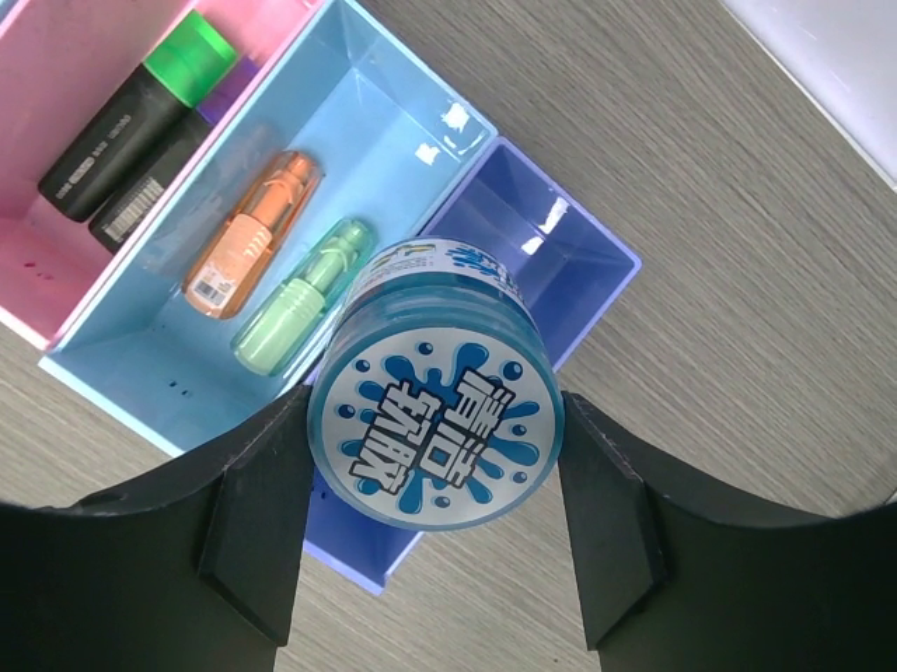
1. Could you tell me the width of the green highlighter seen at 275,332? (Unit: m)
0.024 m.
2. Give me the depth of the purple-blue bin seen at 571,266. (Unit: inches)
10.5 in.
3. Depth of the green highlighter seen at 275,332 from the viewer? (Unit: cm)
25.6 cm.
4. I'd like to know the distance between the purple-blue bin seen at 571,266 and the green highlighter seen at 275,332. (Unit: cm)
14.5 cm.
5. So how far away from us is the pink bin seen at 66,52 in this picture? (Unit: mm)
207 mm.
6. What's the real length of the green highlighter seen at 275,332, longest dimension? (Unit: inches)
3.4 in.
